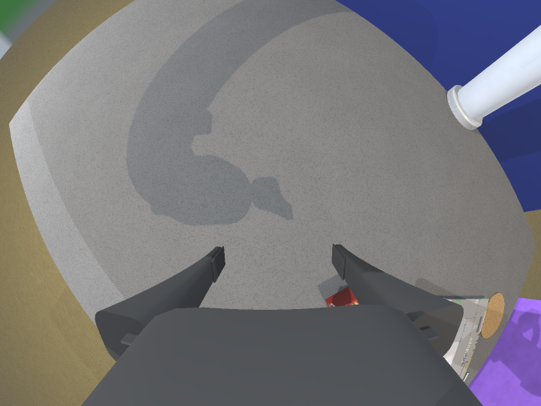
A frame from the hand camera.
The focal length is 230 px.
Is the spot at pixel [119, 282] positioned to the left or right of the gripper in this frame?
left

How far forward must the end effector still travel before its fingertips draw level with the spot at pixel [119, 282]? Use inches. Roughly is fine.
2

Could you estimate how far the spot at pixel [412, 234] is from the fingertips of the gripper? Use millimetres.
206

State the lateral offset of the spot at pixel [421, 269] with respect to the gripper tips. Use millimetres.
197 right

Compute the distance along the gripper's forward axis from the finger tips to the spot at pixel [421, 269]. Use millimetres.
88

